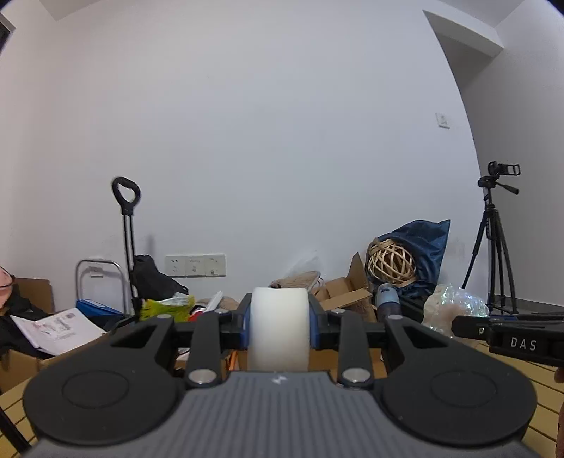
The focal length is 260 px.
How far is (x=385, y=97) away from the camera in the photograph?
1.133 metres

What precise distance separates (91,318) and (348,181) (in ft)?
4.005

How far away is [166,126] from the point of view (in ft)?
3.428

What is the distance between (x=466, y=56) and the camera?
1779mm

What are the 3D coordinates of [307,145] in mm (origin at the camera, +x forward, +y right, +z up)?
(1087, 115, 388)

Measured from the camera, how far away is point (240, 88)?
1.078 m

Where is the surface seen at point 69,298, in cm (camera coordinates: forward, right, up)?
(96.8, -104.3, -31.5)

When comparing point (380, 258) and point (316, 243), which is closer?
point (380, 258)

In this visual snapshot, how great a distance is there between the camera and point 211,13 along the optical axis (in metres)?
1.084

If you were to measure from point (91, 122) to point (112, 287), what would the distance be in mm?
849

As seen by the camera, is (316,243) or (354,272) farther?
(316,243)

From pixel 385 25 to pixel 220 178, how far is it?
1434mm

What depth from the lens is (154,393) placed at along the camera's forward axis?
4.8 cm

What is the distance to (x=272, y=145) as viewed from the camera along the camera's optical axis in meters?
1.076

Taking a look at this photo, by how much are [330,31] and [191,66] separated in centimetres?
78.8

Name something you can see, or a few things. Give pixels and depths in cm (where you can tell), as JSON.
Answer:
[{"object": "black trolley handle", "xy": [126, 192]}, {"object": "plain white wall", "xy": [282, 141], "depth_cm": 108.0}, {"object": "white foam ball", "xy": [279, 329], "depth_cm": 11.2}, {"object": "wall socket strip", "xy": [196, 265], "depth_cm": 103.4}]

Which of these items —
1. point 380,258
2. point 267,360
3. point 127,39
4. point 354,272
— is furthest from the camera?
point 127,39

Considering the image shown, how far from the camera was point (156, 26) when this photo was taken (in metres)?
1.053
